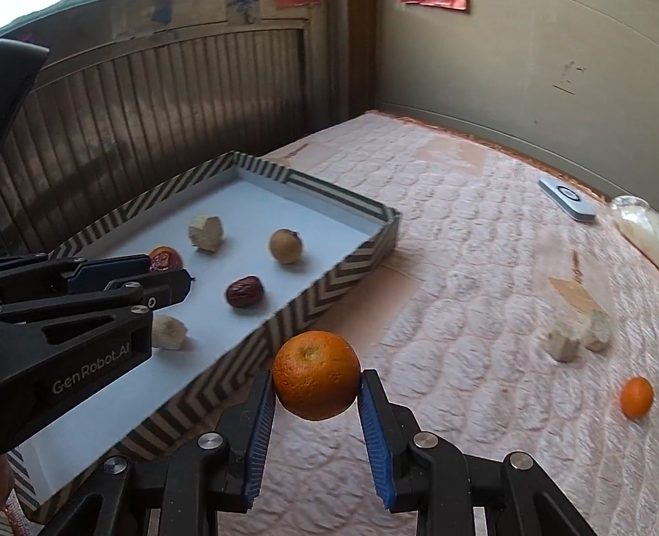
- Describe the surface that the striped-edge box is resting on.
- The box is resting on a pale pink quilted cover, which looks like a bedspread.
- How far does the spot at pixel (371,320) lie from the point of view of this shot? Roughly is fine.
- Roughly 214 millimetres from the viewpoint.
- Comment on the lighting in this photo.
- The scene is lit by soft, fairly dim light, with the far corner and wooden panel in shade.
- Can you measure the spot at pixel (69,266) to the pink quilted bed located at (464,267)? Roughly is fine.
- Straight line: 279 millimetres.
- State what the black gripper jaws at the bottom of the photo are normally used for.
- Grasping and holding objects
- what is distance of the pink quilted bed located at (464,267) to the camera
Roughly is fine.
- Around 257 millimetres.
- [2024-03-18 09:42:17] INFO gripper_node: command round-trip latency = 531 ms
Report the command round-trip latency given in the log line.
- The command round-trip latency is 531 ms.
